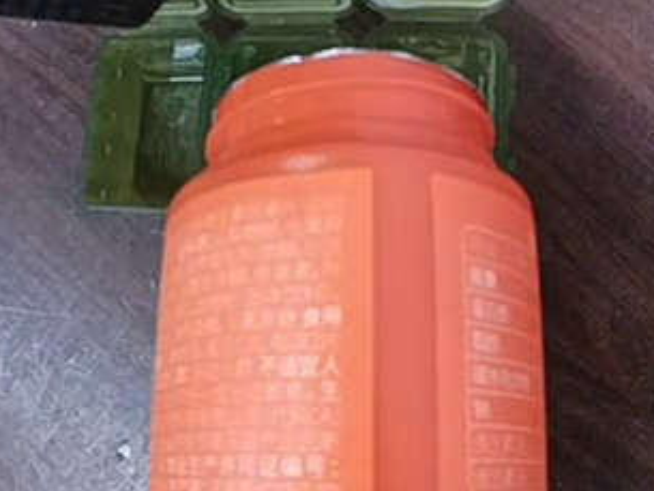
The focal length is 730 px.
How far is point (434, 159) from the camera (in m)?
0.084
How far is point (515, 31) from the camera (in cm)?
15.9
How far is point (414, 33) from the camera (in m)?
0.143
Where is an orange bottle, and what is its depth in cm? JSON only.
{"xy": [352, 470], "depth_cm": 7.0}
